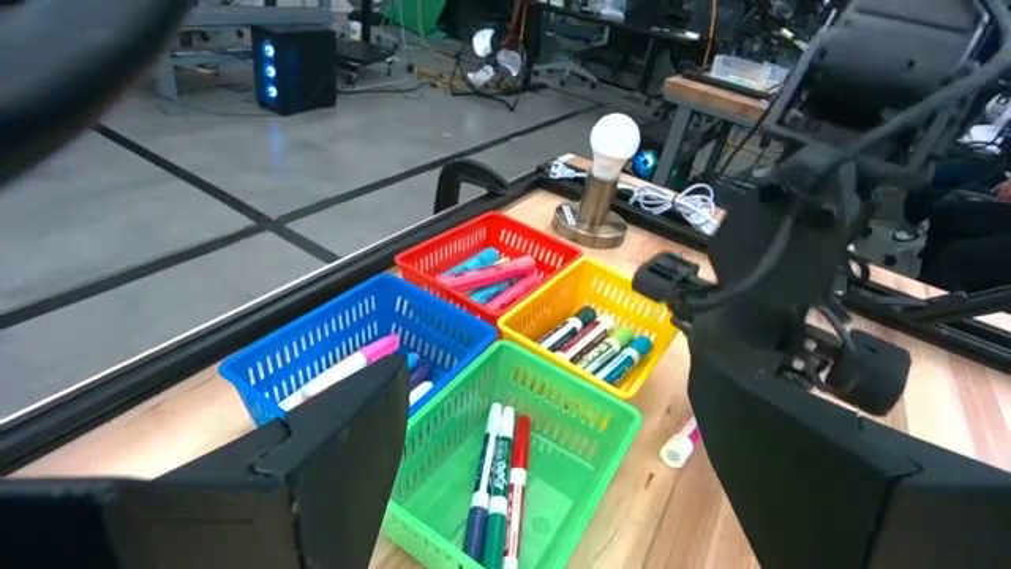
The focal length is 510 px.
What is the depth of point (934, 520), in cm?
5.3
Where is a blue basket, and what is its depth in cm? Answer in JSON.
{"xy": [384, 307], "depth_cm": 42.1}
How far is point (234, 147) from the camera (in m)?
2.847
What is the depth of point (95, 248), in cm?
190.0
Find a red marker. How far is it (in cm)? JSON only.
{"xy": [522, 443], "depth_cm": 35.8}
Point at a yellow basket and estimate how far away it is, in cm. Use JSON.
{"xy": [588, 283], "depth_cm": 50.3}
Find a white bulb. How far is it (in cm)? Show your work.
Position in the image: (616, 128)
Opposite edges: (614, 114), (614, 179)
Span in the image = 179 - 114 = 65 px
Real span: about 7.6 cm
Depth = focal length * real span / span in the image = 510 * 7.6 / 65 = 59.6 cm
